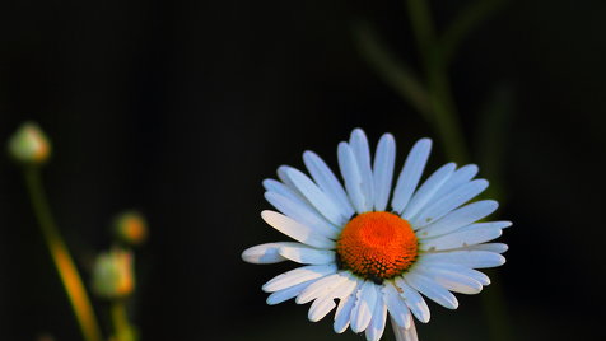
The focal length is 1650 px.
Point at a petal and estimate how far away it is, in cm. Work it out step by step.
Location: (464, 237)
Endpoints: (420, 247), (506, 223)
Apparent size = sqrt((506 - 420)^2 + (247 - 223)^2) = 89 px
Real size ≈ 1.4 cm
Distance from the camera = focal length * real size / apparent size = 1650 * 1.4 / 89 = 26.0 cm
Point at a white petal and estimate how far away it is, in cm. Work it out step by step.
Location: (460, 218)
Endpoints: (419, 234), (497, 202)
Apparent size = sqrt((497 - 419)^2 + (234 - 202)^2) = 84 px
Real size ≈ 1.4 cm
Distance from the camera = focal length * real size / apparent size = 1650 * 1.4 / 84 = 27.5 cm
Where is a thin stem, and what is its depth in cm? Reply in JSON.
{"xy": [65, 265], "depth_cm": 31.0}
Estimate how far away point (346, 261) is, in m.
0.28
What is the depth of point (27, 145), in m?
0.30
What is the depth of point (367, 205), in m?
0.28
